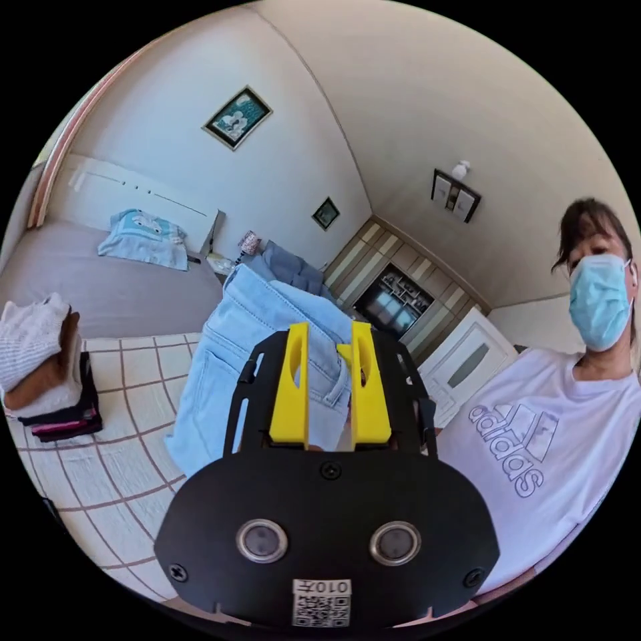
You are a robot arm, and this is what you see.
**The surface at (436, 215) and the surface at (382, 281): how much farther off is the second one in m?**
2.04

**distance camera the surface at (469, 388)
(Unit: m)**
2.04

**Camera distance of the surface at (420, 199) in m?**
2.65

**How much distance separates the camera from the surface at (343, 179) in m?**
3.03

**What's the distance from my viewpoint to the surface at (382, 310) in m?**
4.81

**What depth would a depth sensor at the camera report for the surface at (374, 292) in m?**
4.85

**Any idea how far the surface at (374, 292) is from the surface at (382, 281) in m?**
0.38

